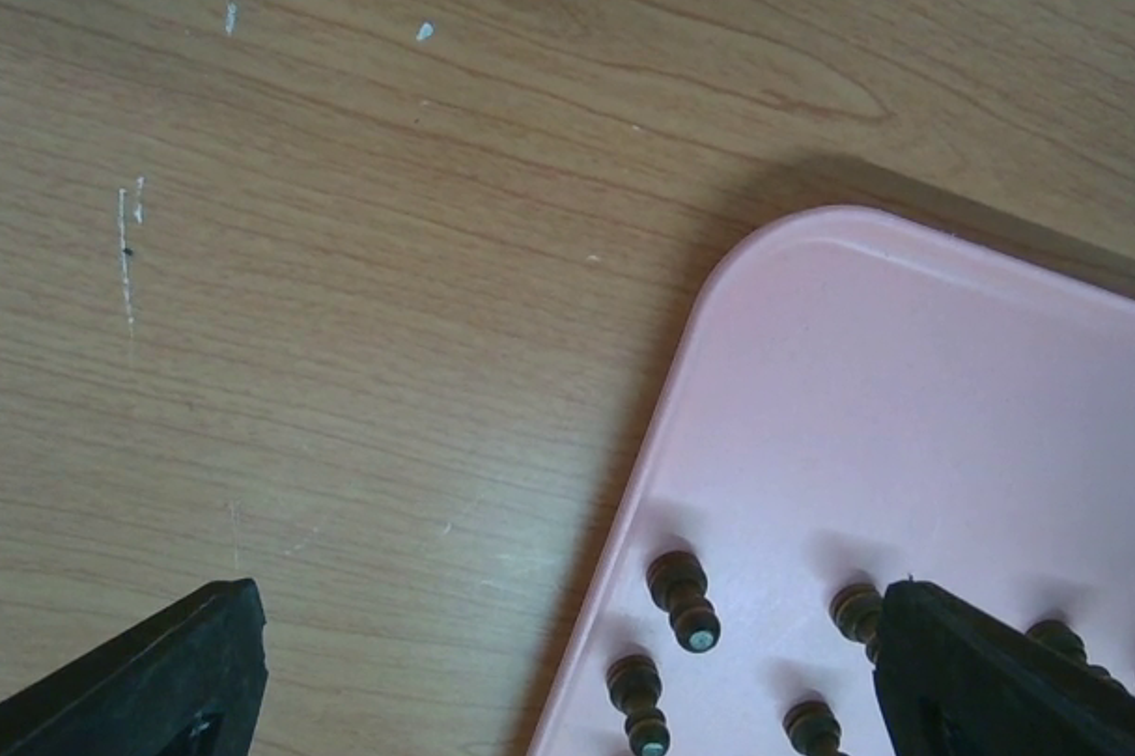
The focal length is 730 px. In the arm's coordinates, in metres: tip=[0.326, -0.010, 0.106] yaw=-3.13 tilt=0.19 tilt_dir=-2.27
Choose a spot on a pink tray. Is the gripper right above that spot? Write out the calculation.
Pink tray: at (898, 402)
Where the gripper would land: (526, 394)
Error right in the image ≈ 0.099 m
Error up in the image ≈ -0.005 m
Image right, in the arm's axes = (cos(yaw), sin(yaw)) = (cos(-3.13), sin(-3.13)) = (-1.000, -0.012)
Image up, in the arm's axes = (-sin(yaw), cos(yaw)) = (0.012, -1.000)
Move = error right × image right + error up × image up = 0.099 × (-1.000, -0.012) + (-0.005) × (0.012, -1.000) = (-0.099, 0.004) m
New position = tip + move = (0.326, -0.010) + (-0.099, 0.004) = (0.227, -0.006) m
Length of the move = √((-0.099)² + 0.004²) = 0.099 m
Lined up (within 0.02 m)? 0.099 ≥ 0.02, so no
